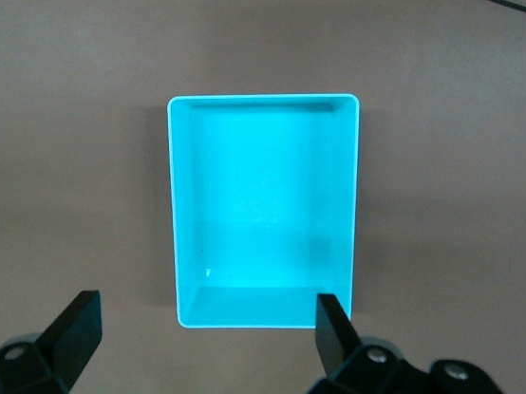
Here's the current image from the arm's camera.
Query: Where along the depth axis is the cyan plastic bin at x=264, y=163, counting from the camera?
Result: Maybe 568 mm.
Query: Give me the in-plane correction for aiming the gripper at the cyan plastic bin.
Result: Move 59 mm to the right and 19 mm up.
